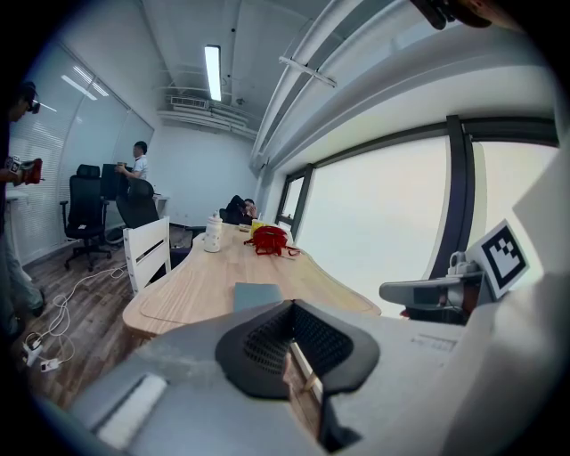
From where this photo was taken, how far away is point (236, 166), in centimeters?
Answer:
Roughly 316.7 centimeters
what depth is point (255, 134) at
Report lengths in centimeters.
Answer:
Roughly 281.2 centimeters
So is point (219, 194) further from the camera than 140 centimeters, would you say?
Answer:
Yes
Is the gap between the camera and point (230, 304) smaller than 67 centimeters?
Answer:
Yes
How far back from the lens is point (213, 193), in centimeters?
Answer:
Roughly 308.5 centimeters
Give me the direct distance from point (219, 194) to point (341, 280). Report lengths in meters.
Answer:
Roughly 3.313 meters
